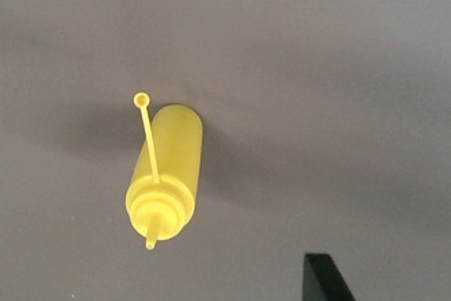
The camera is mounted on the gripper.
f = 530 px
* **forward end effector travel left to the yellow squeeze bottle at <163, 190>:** 7 in
